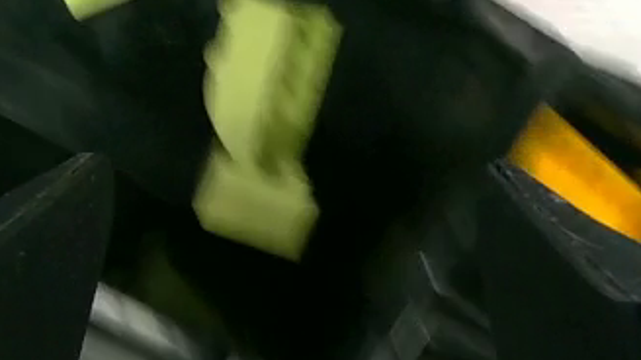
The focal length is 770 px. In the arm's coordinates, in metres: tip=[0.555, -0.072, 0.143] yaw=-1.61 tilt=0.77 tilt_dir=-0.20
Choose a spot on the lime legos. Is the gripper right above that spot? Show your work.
Lime legos: at (266, 65)
Spot straight below the gripper: (258, 111)
Gap right in the image ≈ 0.002 m
Gap up in the image ≈ 0.014 m
Image right, in the arm's axes = (cos(yaw), sin(yaw)) = (cos(-1.61), sin(-1.61)) = (-0.039, -0.999)
Image up, in the arm's axes = (-sin(yaw), cos(yaw)) = (0.999, -0.039)
Move = gap right * image right + gap up * image up = 0.002 * (-0.039, -0.999) + 0.014 * (0.999, -0.039) = (0.014, -0.003) m
Target = tip + move = (0.555, -0.072) + (0.014, -0.003) = (0.569, -0.075) m
Length of the move = sqrt(0.014^2 + (-0.003)^2) = 0.014 m
Lined up (within 0.02 m)? 0.014 < 0.02, so yes
